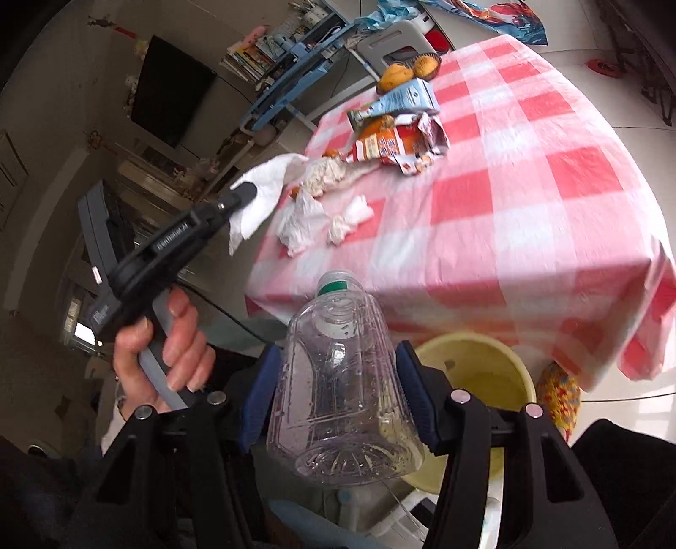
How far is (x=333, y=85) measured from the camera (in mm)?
1274

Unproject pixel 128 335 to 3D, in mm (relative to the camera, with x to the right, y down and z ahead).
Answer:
(-139, 35, 129)

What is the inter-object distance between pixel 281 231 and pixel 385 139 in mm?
189

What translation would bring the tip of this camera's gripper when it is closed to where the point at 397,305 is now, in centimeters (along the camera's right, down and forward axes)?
(5.0, -1.7, 8.9)

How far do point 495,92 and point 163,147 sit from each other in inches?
122.94

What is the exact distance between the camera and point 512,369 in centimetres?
26.5

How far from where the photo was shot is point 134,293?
0.125m

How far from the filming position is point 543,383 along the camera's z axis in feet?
1.096

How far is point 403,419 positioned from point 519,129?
25.6 centimetres

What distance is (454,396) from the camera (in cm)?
7.3

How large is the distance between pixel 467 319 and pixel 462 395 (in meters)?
0.173

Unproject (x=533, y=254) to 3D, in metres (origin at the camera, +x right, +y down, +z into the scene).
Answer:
(0.123, -0.018, 0.129)

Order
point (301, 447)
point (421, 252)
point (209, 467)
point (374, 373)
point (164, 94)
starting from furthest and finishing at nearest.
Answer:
point (164, 94), point (421, 252), point (374, 373), point (301, 447), point (209, 467)

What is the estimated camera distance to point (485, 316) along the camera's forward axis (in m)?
0.201

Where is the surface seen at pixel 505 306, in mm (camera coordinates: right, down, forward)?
(128, 18, 168)

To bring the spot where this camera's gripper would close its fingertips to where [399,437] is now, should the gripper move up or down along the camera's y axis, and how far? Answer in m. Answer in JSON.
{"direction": "down", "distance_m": 0.020}

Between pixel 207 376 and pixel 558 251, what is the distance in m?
0.264

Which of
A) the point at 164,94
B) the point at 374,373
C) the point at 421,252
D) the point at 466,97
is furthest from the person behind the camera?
the point at 164,94

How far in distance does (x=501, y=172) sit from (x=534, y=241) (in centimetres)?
7.4

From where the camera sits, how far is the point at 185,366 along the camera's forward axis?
16.1 cm

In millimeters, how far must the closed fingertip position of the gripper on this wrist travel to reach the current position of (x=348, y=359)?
19

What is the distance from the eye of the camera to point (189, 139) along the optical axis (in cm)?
200.5

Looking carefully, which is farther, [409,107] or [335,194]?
[335,194]

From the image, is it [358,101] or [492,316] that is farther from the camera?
[358,101]

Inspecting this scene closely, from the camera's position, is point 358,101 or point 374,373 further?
point 358,101

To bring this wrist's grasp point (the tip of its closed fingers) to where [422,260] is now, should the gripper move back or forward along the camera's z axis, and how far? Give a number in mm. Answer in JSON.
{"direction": "forward", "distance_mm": 62}

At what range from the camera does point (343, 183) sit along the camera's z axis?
1.044ft
